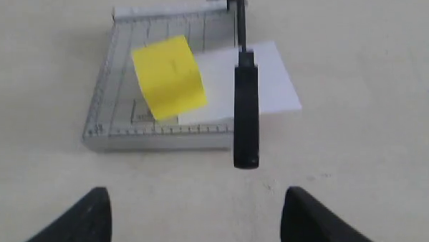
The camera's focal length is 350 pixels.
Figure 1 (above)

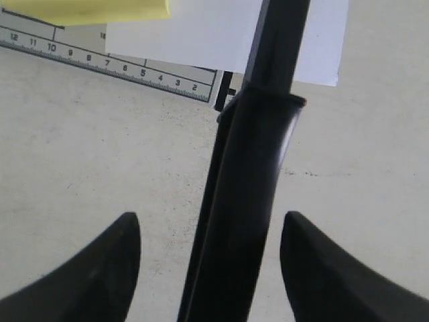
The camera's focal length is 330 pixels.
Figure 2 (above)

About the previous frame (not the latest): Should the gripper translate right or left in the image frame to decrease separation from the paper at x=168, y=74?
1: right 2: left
2

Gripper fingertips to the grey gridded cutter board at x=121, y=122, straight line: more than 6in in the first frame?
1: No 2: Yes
2

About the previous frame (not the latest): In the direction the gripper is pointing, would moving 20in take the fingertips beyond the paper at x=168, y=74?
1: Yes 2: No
1

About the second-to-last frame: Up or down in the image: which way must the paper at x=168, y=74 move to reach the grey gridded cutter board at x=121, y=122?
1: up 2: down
2

